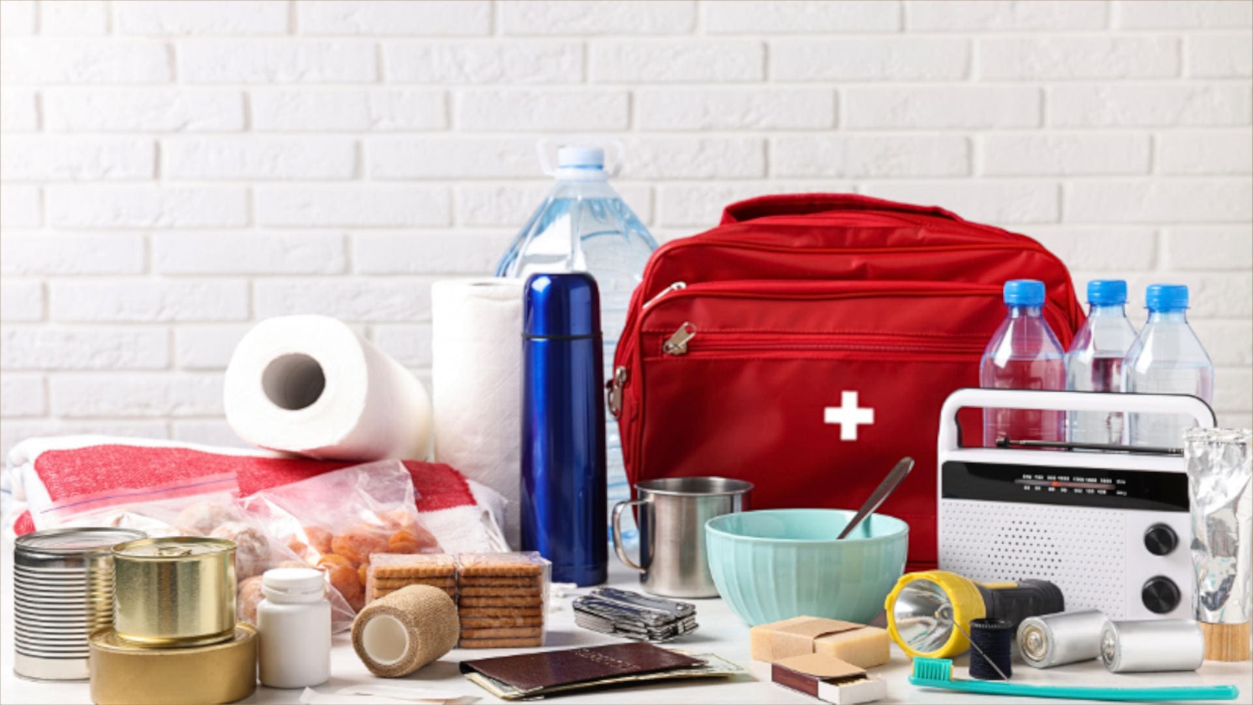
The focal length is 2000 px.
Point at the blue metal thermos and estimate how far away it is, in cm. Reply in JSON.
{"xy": [564, 428], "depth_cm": 145.6}
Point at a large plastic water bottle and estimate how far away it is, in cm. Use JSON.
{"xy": [590, 250], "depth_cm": 186.6}
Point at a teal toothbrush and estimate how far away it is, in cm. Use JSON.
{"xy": [1126, 694], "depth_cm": 119.5}
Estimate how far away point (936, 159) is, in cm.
230.4
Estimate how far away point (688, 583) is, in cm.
142.2
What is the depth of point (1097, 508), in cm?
131.4
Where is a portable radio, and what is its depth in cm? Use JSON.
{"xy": [1071, 507], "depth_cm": 132.2}
